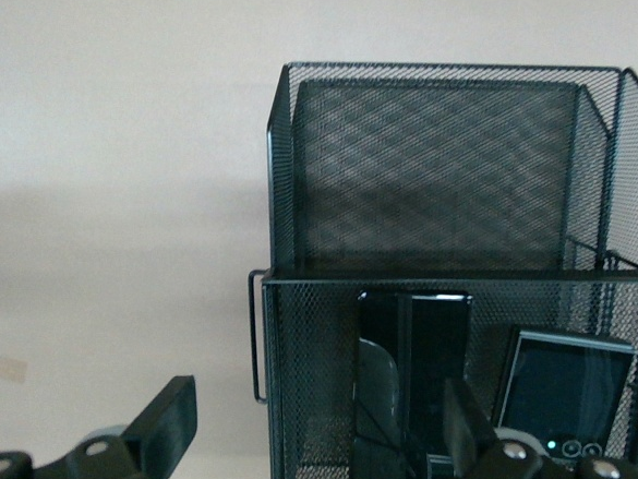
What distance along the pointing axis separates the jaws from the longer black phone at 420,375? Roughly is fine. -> 10 cm
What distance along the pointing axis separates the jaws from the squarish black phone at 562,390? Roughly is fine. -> 9 cm
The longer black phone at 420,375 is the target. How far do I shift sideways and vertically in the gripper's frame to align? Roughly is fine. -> right: 5 cm, down: 4 cm
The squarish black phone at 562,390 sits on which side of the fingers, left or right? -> right
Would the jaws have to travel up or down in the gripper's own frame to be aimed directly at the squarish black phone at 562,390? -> down
